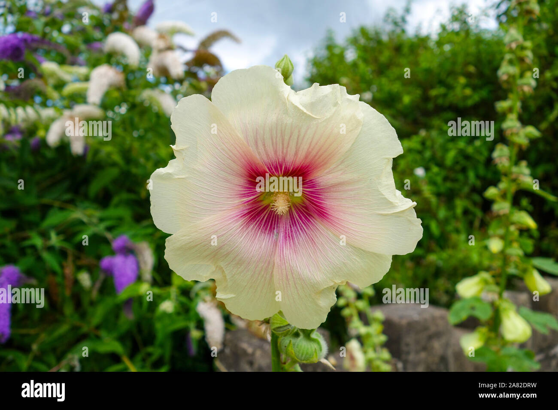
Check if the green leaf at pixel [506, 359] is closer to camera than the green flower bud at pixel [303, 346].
nope
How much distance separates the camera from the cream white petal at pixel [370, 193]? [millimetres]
about 204 millimetres
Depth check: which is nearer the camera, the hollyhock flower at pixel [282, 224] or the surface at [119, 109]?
the hollyhock flower at pixel [282, 224]
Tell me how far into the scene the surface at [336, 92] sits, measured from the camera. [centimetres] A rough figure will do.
about 20 centimetres
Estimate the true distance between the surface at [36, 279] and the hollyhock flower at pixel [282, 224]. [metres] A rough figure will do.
about 0.36 metres
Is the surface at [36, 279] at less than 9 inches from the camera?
nope
